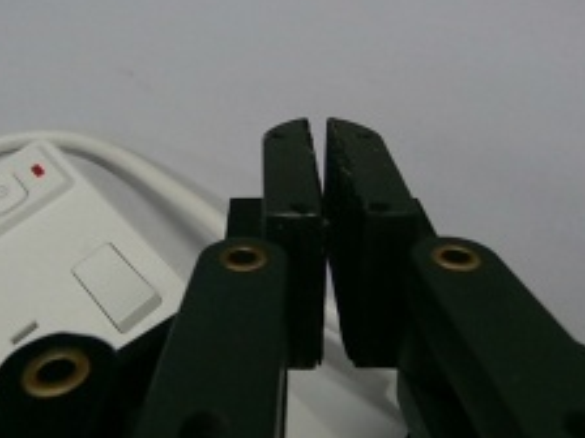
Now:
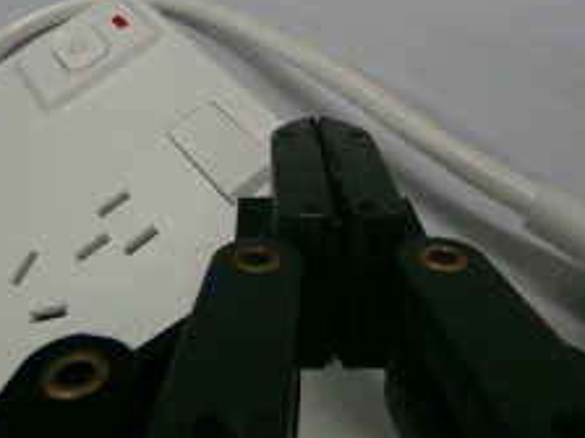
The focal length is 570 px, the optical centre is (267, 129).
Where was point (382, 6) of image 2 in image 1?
[258, 152]
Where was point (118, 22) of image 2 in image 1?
[36, 170]
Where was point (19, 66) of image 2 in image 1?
out of view
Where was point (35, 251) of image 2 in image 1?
out of view
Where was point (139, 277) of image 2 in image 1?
hidden
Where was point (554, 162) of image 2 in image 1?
hidden
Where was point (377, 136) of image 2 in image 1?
hidden
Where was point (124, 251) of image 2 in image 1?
hidden
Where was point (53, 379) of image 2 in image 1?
on the gripper
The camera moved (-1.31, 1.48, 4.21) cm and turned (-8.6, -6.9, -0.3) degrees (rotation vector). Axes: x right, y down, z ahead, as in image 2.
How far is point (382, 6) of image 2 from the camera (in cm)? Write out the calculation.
Match in image 1: (258, 152)
Lens distortion: small
Corrected for the turn = (258, 152) rotated by (8.6, 6.9, 0.3) degrees = (327, 66)
Parallax in y = 66 - 6 = 60 px
Pixels from centre = 66 - 129 = -63 px
Depth = (focal length · move down - pixels from centre · move ahead) / parallax = (570 · 1.48 - (-63) · 4.21) / 60 = (843.6 - (-265.23)) / 60 = 1108.83 / 60 = 18.5 cm
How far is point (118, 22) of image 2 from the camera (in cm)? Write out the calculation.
Match in image 1: (36, 170)
Lens distortion: small
Corrected for the turn = (36, 170) rotated by (8.6, 6.9, 0.3) degrees = (113, 83)
Parallax in y = 83 - 22 = 61 px
Pixels from centre = 83 - 129 = -46 px
Depth = (focal length · move down - pixels from centre · move ahead) / parallax = (570 · 1.48 - (-46) · 4.21) / 61 = (843.6 - (-193.66)) / 61 = 1037.26 / 61 = 17.0 cm
